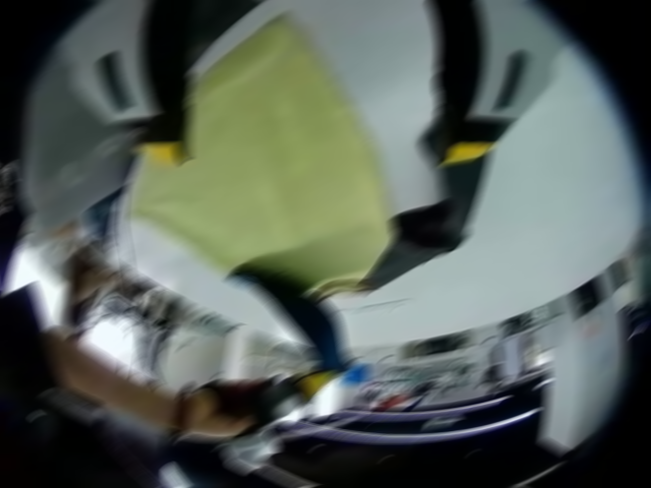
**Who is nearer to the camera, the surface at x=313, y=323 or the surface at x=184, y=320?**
The surface at x=313, y=323.

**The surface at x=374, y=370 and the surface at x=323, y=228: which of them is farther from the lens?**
The surface at x=374, y=370.

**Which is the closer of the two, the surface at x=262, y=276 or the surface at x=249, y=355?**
The surface at x=262, y=276.

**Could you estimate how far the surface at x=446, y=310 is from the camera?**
54.9 centimetres.

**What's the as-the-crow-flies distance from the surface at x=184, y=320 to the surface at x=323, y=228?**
253.4 centimetres.

